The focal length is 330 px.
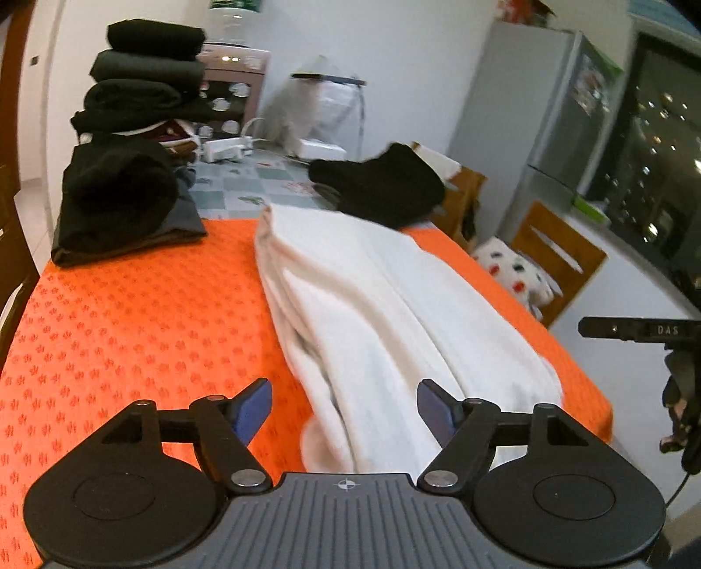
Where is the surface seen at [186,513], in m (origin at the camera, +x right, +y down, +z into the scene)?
(-0.030, 0.038, 0.047)

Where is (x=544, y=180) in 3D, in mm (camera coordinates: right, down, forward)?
(914, -582, 1245)

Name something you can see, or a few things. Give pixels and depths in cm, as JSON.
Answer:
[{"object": "loose black garment", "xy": [381, 184], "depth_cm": 64.8}, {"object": "white garment", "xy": [377, 307], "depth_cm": 33.7}, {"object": "orange table cover", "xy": [132, 307], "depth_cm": 32.0}]

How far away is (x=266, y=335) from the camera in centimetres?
35.1

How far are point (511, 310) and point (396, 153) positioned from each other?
1.435ft

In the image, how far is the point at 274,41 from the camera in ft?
2.94

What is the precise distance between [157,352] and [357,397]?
0.20 meters

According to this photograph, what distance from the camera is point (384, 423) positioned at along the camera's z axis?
22.9 centimetres

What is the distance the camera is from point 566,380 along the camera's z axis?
43.1 cm

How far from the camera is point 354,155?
3.606 ft

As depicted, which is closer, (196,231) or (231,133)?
(196,231)

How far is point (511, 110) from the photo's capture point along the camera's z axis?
1.19 meters

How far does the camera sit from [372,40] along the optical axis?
1030 mm

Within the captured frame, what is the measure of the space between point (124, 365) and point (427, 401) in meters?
0.28

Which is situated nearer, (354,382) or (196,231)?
(354,382)

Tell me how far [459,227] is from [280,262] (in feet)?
3.25

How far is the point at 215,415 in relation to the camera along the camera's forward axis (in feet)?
0.30
